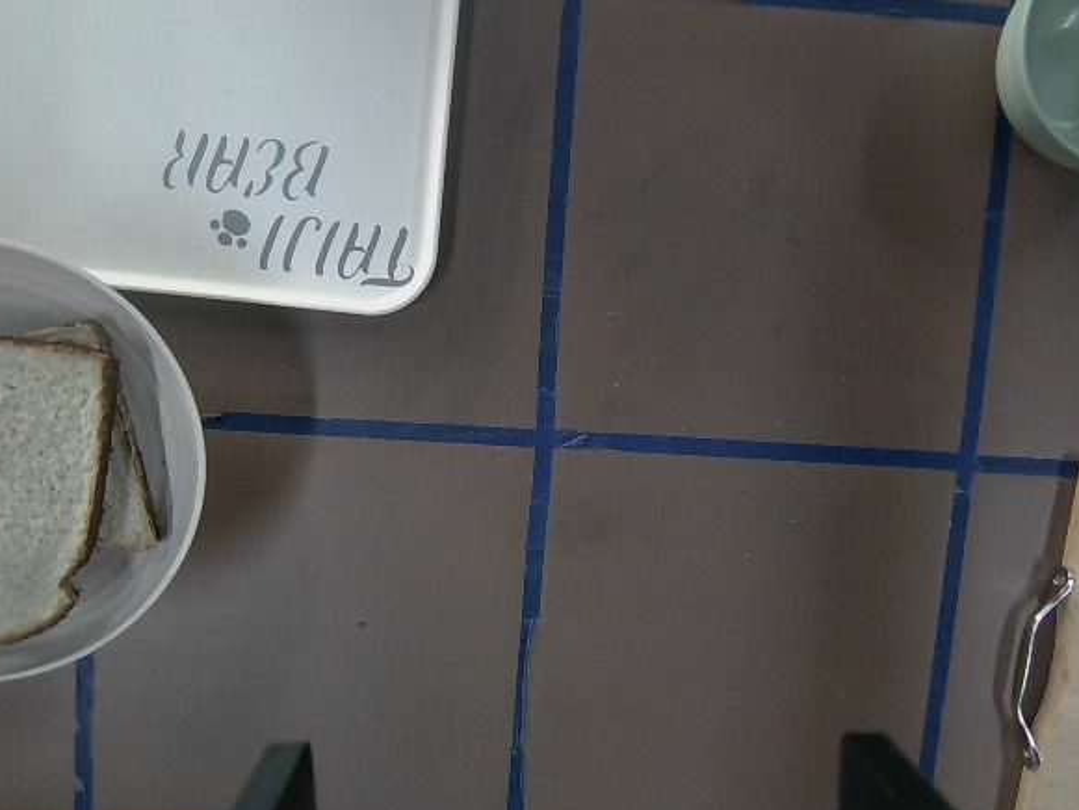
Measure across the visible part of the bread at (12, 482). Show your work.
Physical size ~ 14.3 cm
Opposite edges: (12, 339), (12, 640)
Size in pixels = 640 - 339 = 301 px
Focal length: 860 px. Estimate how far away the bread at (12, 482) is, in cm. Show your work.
Depth = focal length * physical size / size in pixels = 860 * 14.3 / 301 = 40.9 cm
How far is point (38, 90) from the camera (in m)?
0.441
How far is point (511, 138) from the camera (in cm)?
45.3
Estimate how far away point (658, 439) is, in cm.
47.5
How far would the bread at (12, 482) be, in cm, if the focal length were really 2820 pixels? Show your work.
Depth = focal length * physical size / size in pixels = 2820 * 14.3 / 301 = 134.0 cm
